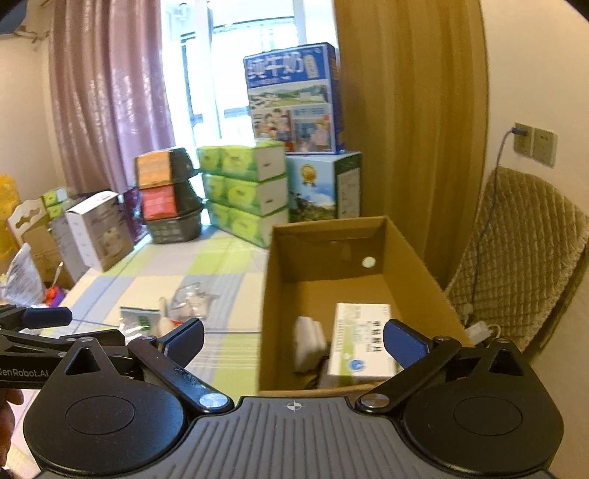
In the depth comparison of the white block @ (309, 345) and the spot at pixel (75, 139), the closer one is the white block @ (309, 345).
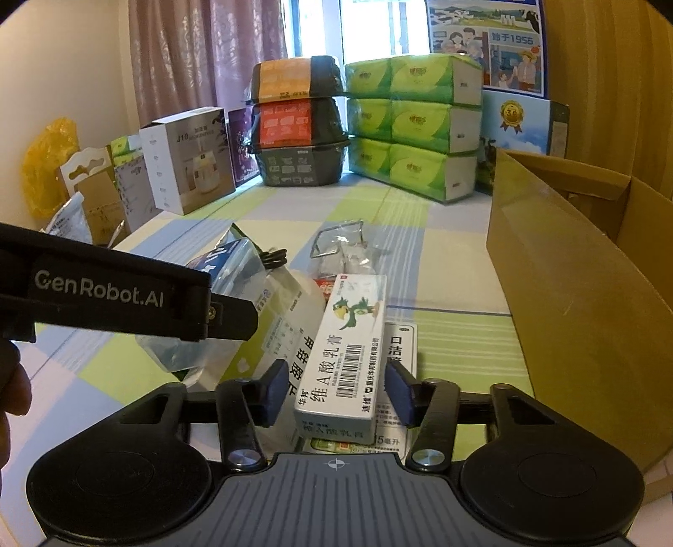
In the depth comparison of the spot at pixel (388, 162) and the ointment carton @ (345, 362), the closer one is the ointment carton @ (345, 362).
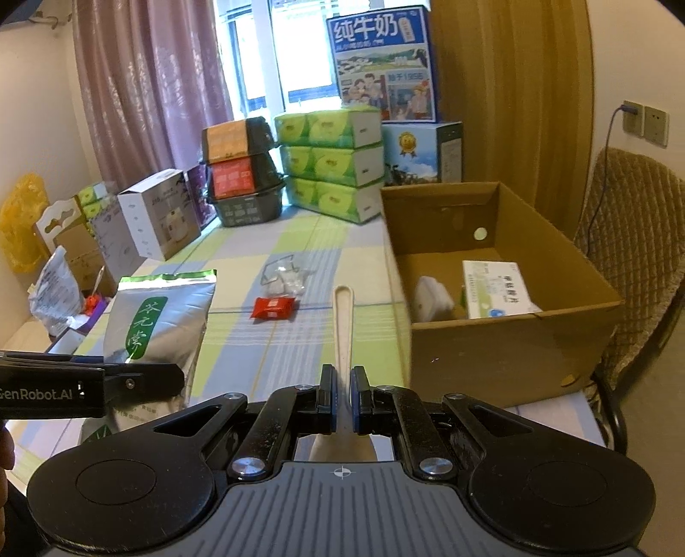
In the depth comparison of the red packet @ (274, 307) and the white medicine carton @ (497, 289), the closer one is the white medicine carton.
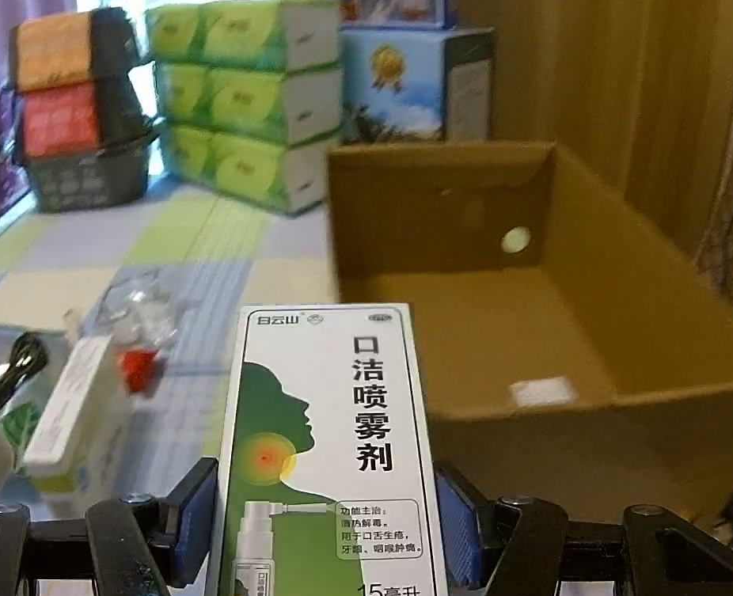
In the depth comparison of the spot at pixel (239, 92) and the open cardboard box @ (548, 290), the closer one is the open cardboard box @ (548, 290).
